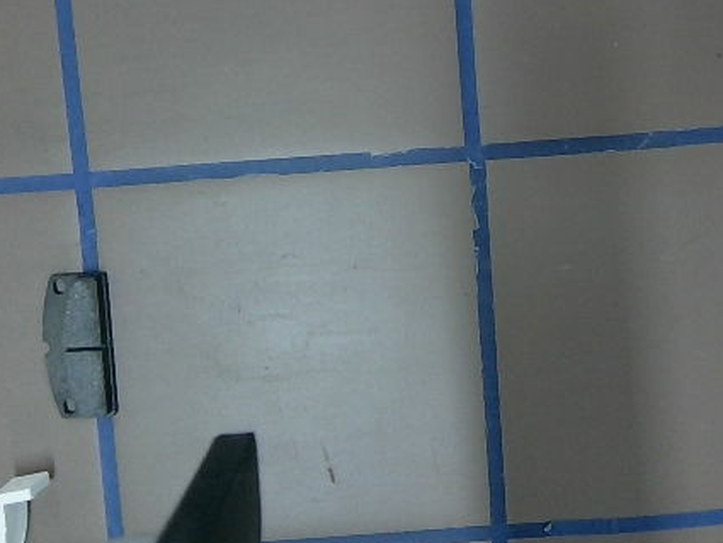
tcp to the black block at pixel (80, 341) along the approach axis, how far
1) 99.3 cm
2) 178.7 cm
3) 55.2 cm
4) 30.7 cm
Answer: 4
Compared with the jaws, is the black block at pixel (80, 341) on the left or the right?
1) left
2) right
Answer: 1
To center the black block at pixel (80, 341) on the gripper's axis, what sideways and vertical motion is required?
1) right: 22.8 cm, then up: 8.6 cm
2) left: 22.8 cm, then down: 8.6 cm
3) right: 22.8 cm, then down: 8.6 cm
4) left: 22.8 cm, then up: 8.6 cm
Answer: 2
